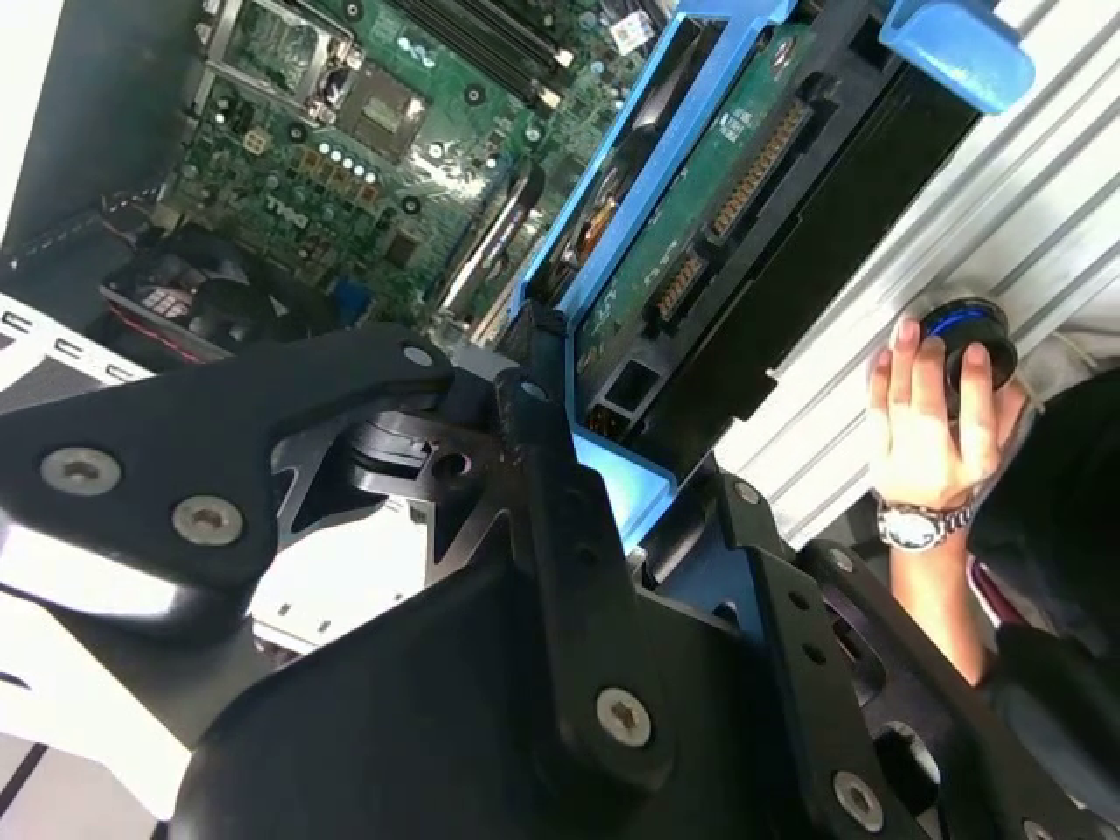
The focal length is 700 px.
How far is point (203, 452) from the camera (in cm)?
7.3
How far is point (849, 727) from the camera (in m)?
0.076
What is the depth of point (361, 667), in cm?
6.4
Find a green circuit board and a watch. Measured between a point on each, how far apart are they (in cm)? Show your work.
Green circuit board: pixel (658, 266), depth: about 12.5 cm
Watch: pixel (916, 529), depth: about 52.9 cm
Offset in the image plane: about 28.1 cm
Depth offset = 52.9 - 12.5 = 40.4 cm
Total distance = sqrt(offset in the image plane^2 + depth offset^2) = sqrt(28.1^2 + 40.4^2) = 49.2 cm
